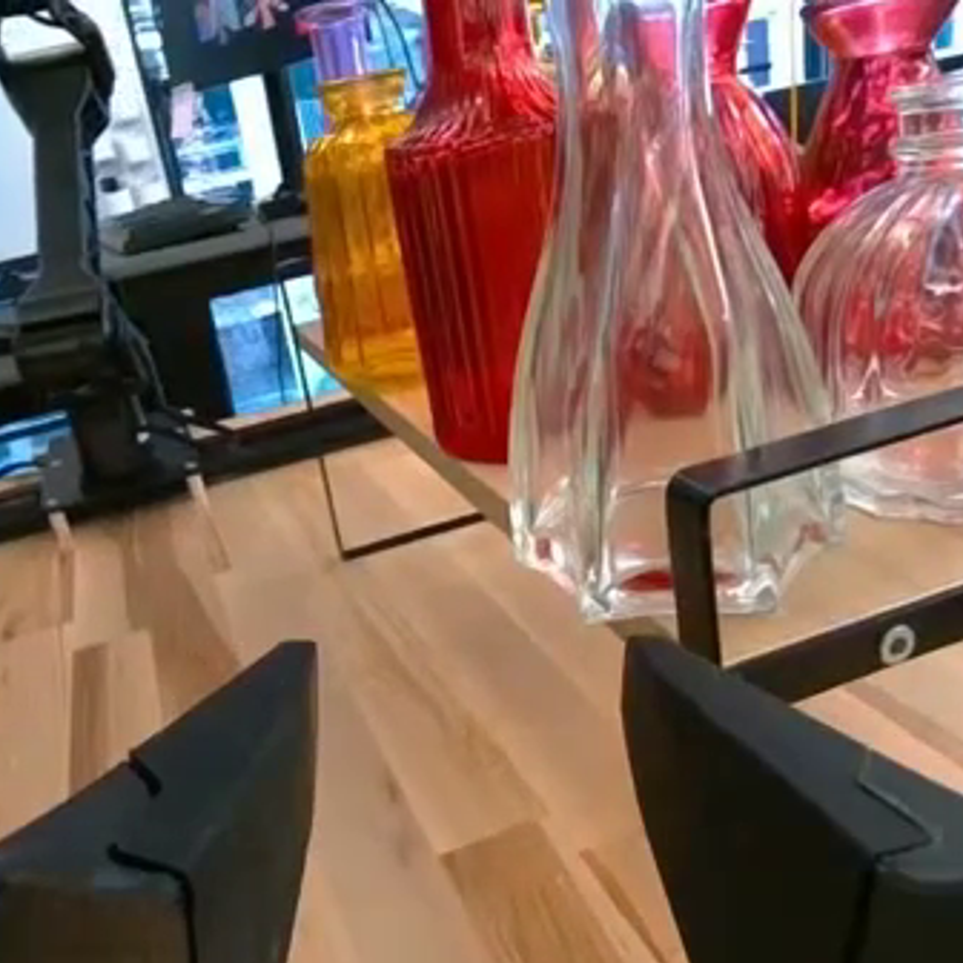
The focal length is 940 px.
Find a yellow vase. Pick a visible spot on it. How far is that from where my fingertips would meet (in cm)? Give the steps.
Where the fingertips would meet: at (475, 679), depth: about 10.9 cm
Yellow vase: at (374, 356), depth: about 36.2 cm
Ahead = object depth - fingertip depth = 36.2 - 10.9 = 25.3 cm
Right of the fingertips: about -1.5 cm
Down from the fingertips: about -8.2 cm
Total distance = sqrt(ahead^2 + right^2 + down^2) = sqrt(25.3^2 + (-1.5)^2 + (-8.2)^2) = 26.6 cm
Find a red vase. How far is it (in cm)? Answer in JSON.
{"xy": [474, 147], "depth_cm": 23.4}
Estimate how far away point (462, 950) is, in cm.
29.4
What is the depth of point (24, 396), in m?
1.063
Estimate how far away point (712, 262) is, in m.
0.168
